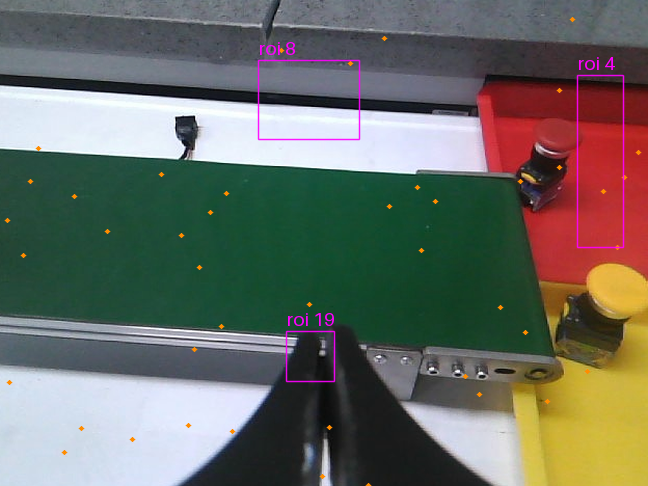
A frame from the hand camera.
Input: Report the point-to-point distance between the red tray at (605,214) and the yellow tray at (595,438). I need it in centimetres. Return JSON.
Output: {"estimate_cm": 20.8}
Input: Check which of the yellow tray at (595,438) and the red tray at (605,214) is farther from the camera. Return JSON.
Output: {"estimate": "red tray"}
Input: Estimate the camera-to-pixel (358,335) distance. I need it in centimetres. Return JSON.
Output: {"estimate_cm": 31.0}
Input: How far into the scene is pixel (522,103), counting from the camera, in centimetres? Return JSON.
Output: {"estimate_cm": 53.1}
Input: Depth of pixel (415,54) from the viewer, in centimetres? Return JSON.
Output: {"estimate_cm": 49.5}
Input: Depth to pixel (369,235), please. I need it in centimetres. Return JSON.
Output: {"estimate_cm": 35.8}
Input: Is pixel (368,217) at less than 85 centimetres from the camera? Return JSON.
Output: {"estimate": true}
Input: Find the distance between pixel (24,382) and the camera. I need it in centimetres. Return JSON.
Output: {"estimate_cm": 36.5}
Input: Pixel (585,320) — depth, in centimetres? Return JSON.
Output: {"estimate_cm": 34.4}
